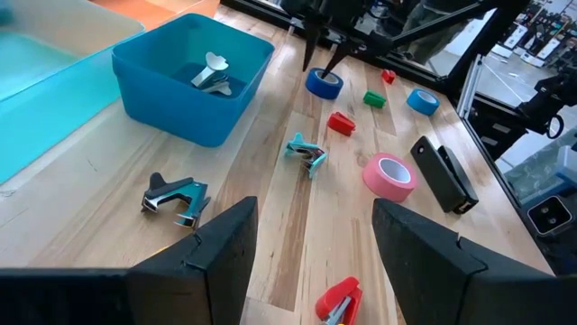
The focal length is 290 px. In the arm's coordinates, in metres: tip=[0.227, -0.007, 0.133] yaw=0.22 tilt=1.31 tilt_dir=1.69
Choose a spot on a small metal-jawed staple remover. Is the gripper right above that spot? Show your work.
Small metal-jawed staple remover: at (187, 190)
Where the gripper would land: below the image
Offset right in the image ~ -0.064 m
Offset up in the image ~ 0.108 m
Image right, in the arm's axes = (cos(yaw), sin(yaw)) = (cos(0.22), sin(0.22)) = (0.976, 0.218)
Image up, in the arm's axes = (-sin(yaw), cos(yaw)) = (-0.218, 0.976)
Move = offset right * image right + offset up * image up = -0.064 * (0.976, 0.218) + 0.108 * (-0.218, 0.976) = (-0.086, 0.091) m
Goal = tip + move = (0.227, -0.007) + (-0.086, 0.091) = (0.141, 0.084) m
Distance to move = sqrt((-0.086)**2 + 0.091**2) = 0.125 m
Lined up (within 0.02 m)? 0.125 >= 0.02, so no
